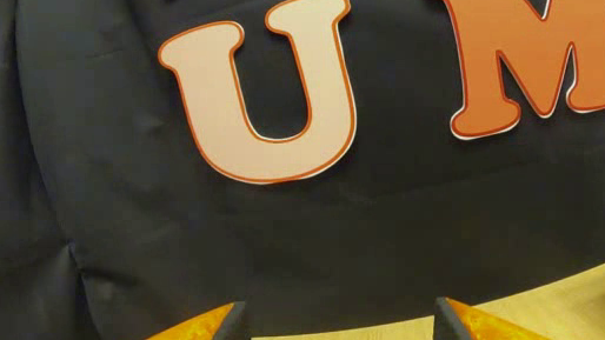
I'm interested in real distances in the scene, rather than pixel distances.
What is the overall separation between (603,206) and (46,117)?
3.030 ft

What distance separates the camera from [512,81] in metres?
0.460

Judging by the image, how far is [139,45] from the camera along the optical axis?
53.9cm

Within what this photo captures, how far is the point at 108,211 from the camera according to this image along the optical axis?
0.533m

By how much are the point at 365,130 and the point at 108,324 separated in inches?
21.30

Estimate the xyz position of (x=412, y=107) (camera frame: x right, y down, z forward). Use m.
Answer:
(0.152, -0.097, 0.497)

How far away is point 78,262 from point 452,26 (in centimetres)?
69.2

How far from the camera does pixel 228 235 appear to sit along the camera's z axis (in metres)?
0.585

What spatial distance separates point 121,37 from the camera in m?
0.528

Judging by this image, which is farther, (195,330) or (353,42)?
(353,42)

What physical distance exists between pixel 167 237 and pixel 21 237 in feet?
0.782

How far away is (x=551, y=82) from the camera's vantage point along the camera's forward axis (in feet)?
1.468

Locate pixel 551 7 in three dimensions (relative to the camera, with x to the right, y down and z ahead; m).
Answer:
(0.364, -0.268, 0.417)

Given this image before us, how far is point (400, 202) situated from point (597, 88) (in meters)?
0.374

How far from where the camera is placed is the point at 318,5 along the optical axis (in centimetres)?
47.5

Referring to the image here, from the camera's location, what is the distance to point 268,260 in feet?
1.919

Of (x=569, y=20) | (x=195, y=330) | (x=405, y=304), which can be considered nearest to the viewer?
(x=195, y=330)

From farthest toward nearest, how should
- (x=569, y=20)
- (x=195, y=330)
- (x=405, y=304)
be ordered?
(x=405, y=304)
(x=569, y=20)
(x=195, y=330)

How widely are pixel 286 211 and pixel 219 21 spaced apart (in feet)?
1.102

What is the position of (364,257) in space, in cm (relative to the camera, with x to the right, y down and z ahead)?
(9.3, 15.4, 56.3)

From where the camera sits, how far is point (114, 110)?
533mm

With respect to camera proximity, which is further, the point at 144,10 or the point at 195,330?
the point at 144,10

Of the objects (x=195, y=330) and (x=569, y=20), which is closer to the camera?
(x=195, y=330)
